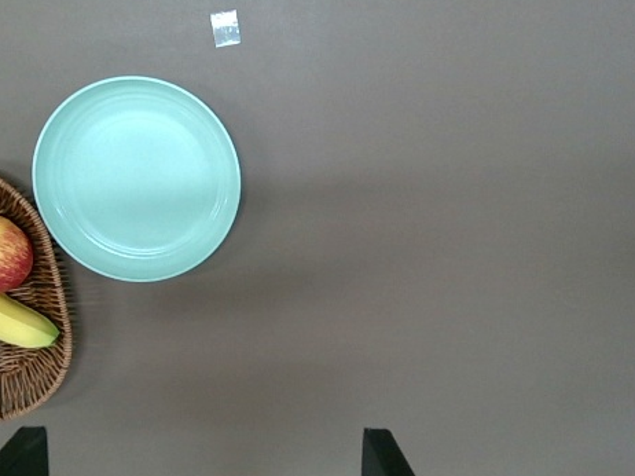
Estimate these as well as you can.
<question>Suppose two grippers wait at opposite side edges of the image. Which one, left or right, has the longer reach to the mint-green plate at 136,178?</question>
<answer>right</answer>
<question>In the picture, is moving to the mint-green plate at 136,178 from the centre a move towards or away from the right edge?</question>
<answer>away from</answer>
